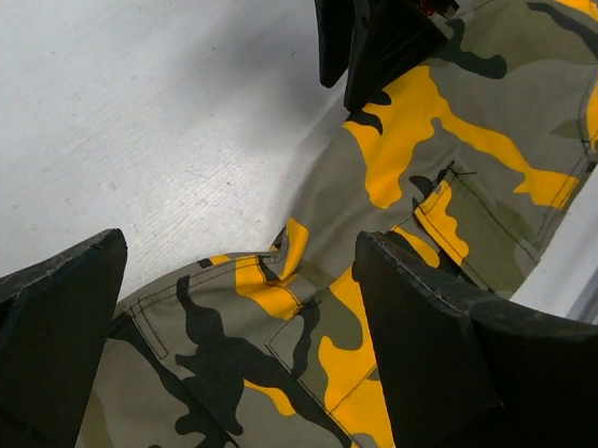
fingertip-to-cloth at column 241, row 350 distance (cm) = 18
